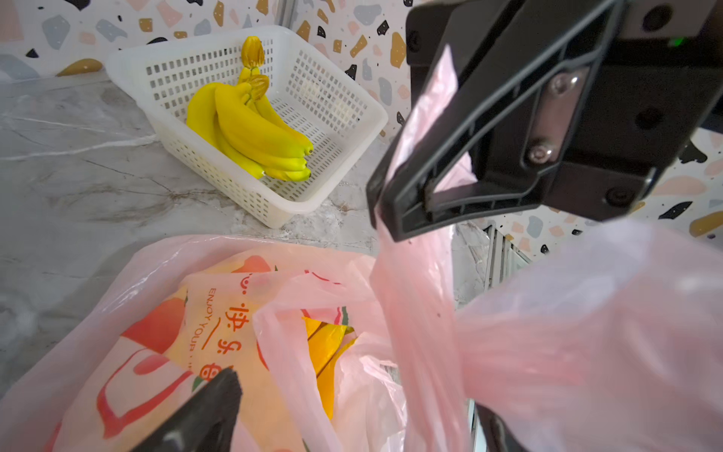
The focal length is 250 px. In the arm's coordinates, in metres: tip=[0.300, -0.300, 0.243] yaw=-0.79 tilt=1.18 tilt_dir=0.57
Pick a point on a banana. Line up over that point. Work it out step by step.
Banana: at (247, 129)
Going straight down, the gripper lands at: (256, 421)
Gap right in the image ≈ -0.093 m
Gap up in the image ≈ 0.281 m
Image right, in the arm's axes = (cos(yaw), sin(yaw)) = (cos(-0.79), sin(-0.79)) = (0.704, -0.710)
Image up, in the arm's axes = (-sin(yaw), cos(yaw)) = (0.710, 0.704)
Move = gap right * image right + gap up * image up = -0.093 * (0.704, -0.710) + 0.281 * (0.710, 0.704) = (0.134, 0.264) m
Target = tip + move = (0.300, -0.300) + (0.134, 0.264) = (0.434, -0.036) m
Distance to move = sqrt(0.134^2 + 0.264^2) = 0.296 m
Lined up before moving (within 0.02 m)? 0.296 >= 0.02, so no
